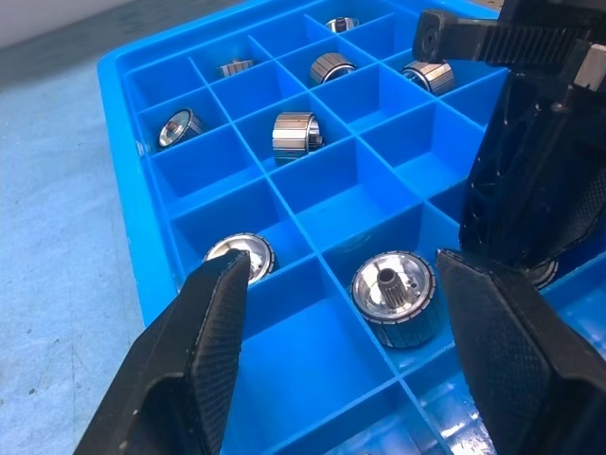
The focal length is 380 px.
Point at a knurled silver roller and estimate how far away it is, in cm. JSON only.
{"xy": [394, 296], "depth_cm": 14.3}
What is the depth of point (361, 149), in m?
0.195
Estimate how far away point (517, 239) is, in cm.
12.5
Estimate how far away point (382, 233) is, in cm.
16.3
